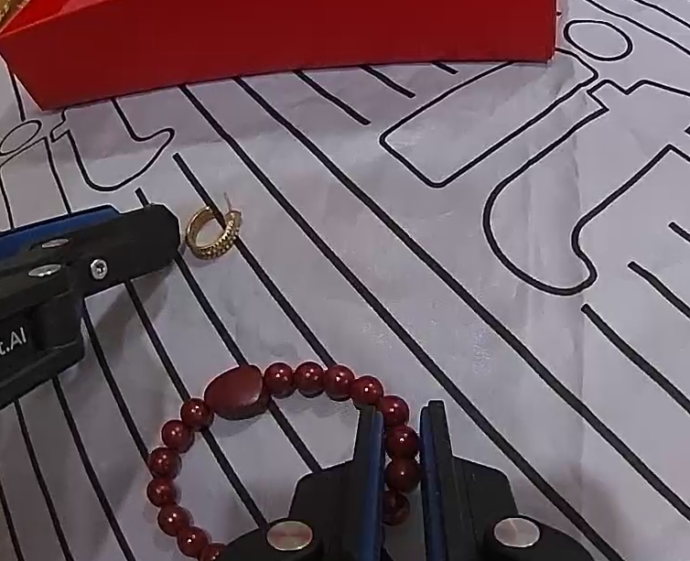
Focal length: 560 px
deeper object, point (x=376, y=342) vs point (x=663, y=13): point (x=663, y=13)
depth at point (x=145, y=186) (cm): 19.3
point (x=399, y=269) observed depth (cm): 14.9
camera range to point (x=330, y=300) (cm): 15.0
point (x=405, y=465)/point (x=442, y=173) closer to camera: point (x=405, y=465)
spatial distance point (x=663, y=13) to point (x=442, y=173) (cm): 12.4
